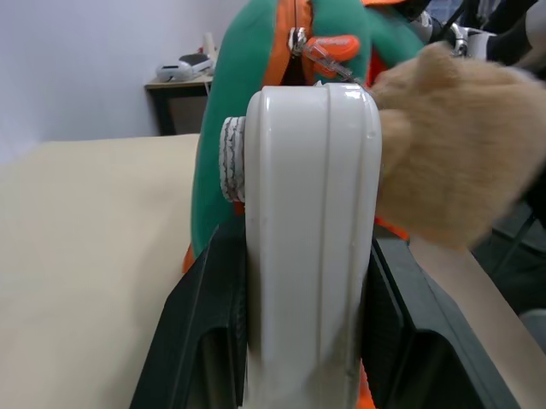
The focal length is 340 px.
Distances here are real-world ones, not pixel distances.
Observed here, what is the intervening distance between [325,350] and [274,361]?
1.1 centimetres

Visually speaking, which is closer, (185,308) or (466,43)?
(185,308)

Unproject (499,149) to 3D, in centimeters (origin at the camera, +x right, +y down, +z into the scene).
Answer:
(6.8, -1.7, 10.1)

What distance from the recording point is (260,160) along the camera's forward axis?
6.6cm

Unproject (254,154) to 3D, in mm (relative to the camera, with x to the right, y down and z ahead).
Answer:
(-4, -10, 67)

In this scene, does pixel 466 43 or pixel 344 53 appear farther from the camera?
pixel 466 43

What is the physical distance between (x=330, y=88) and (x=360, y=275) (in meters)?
0.039

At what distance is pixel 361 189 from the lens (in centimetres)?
6.6

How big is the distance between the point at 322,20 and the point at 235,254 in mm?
121

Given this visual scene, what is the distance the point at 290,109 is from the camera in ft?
0.218

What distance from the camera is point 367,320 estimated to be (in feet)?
0.229

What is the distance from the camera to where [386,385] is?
0.061m

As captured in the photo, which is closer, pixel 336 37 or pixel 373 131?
pixel 373 131

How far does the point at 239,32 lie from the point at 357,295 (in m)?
0.134

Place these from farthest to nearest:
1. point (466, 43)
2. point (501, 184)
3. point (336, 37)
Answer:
point (466, 43), point (336, 37), point (501, 184)

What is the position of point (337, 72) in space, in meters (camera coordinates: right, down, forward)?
(0.027, -0.055, 0.140)

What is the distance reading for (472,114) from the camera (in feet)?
0.345

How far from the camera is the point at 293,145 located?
6.6 cm

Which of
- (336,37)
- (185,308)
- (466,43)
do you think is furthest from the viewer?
(466,43)

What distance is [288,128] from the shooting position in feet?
0.215

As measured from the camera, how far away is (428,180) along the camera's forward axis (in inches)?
4.22
